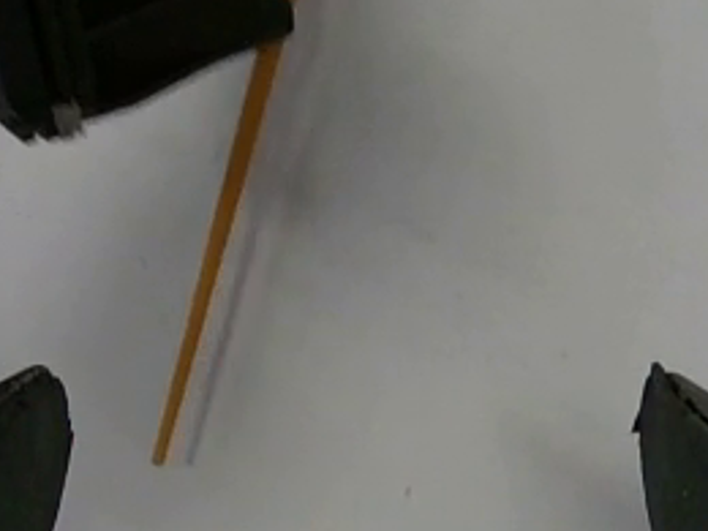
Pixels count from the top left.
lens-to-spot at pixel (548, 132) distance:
288 mm.
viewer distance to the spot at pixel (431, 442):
318 mm.
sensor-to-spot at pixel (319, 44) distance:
353 mm.
